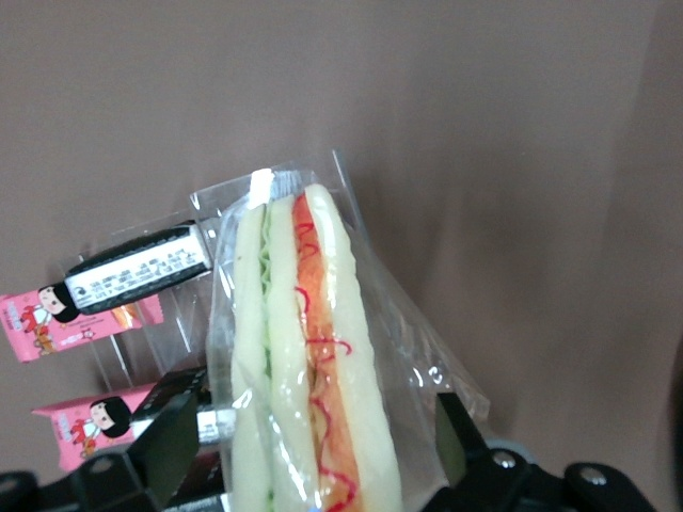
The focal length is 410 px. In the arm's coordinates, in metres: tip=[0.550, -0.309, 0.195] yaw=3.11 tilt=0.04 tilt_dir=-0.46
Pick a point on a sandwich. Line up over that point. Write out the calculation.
Sandwich: at (310, 363)
Spot straight below the gripper: (320, 397)
Gap right in the picture: about -0.003 m
Gap up in the picture: about 0.019 m
Picture right, in the arm's axes = (cos(yaw), sin(yaw)) = (cos(3.11), sin(3.11)) = (-1.000, 0.032)
Picture up, in the arm's axes = (-sin(yaw), cos(yaw)) = (-0.032, -1.000)
Move = gap right * picture right + gap up * picture up = -0.003 * (-1.000, 0.032) + 0.019 * (-0.032, -1.000) = (0.002, -0.019) m
New position = tip + move = (0.550, -0.309) + (0.002, -0.019) = (0.552, -0.328) m
Distance to move = sqrt(0.002^2 + (-0.019)^2) = 0.019 m
Lined up to begin with (within 0.02 m)? 0.019 < 0.02, so yes
